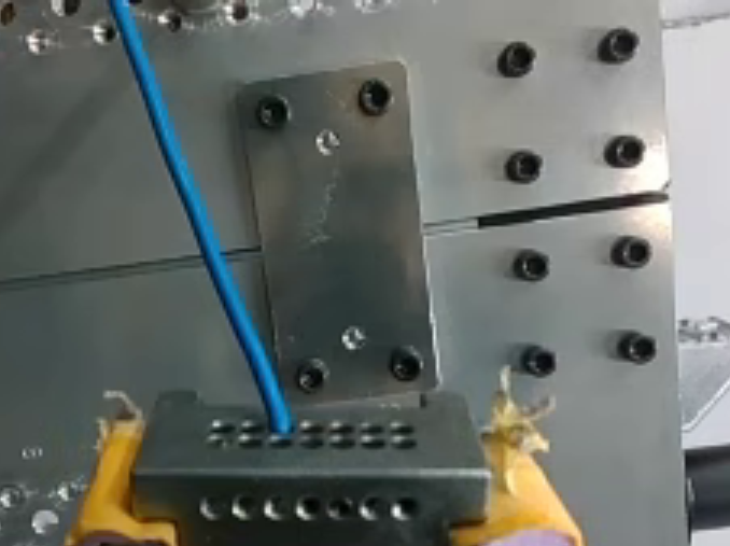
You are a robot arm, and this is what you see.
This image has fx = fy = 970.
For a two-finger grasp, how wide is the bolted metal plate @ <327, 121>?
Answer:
About 5.0 cm
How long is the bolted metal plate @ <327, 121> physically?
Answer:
About 9.8 cm
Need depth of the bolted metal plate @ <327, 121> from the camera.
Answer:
About 29.2 cm
